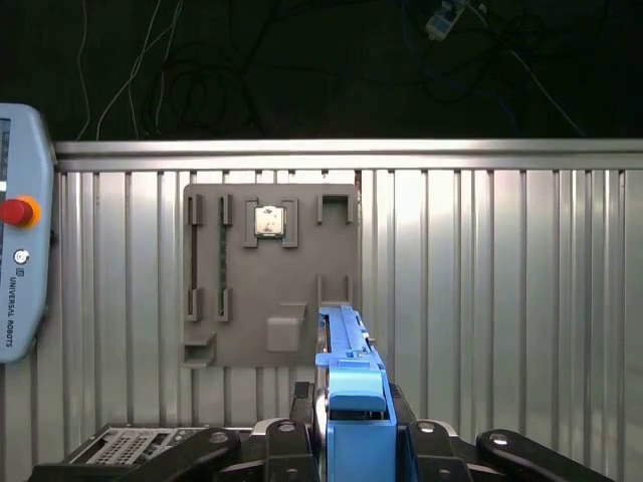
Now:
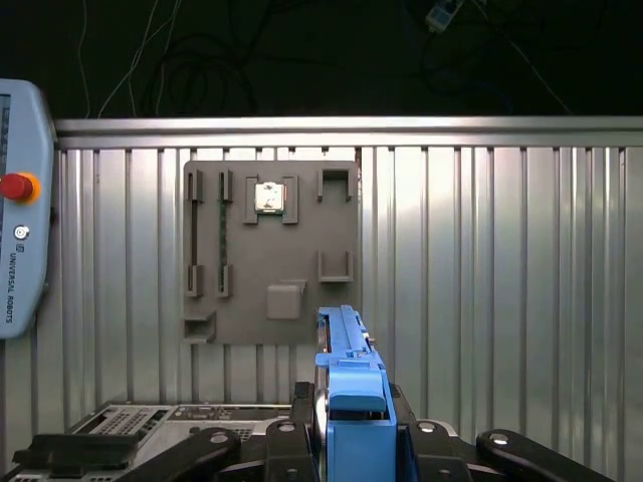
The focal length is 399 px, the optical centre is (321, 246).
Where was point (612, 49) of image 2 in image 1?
[612, 57]
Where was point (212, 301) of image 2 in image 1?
[212, 325]
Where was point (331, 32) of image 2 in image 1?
[330, 40]
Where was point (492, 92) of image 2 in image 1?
[492, 100]
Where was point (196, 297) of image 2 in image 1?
[196, 321]
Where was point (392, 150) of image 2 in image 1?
[392, 172]
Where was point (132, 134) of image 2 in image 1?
[131, 156]
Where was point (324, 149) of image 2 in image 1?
[323, 171]
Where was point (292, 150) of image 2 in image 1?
[292, 172]
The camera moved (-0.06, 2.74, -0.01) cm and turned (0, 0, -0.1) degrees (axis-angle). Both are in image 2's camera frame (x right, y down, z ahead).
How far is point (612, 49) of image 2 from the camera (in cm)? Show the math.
Match in image 1: (612, 57)
Lens distortion: small
With the camera's turn undone = (612, 57) rotated by (0, 0, 0.1) degrees = (612, 58)
Disparity in y = 58 - 49 = 9 px, too small to triangulate
Depth by eye ~ 127.9 cm
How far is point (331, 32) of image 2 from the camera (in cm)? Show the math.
Match in image 1: (330, 40)
Lens distortion: small
With the camera's turn undone = (330, 40) rotated by (0, 0, 0.1) degrees = (330, 40)
Disparity in y = 40 - 32 = 8 px, too small to triangulate
Depth by eye ~ 129.0 cm
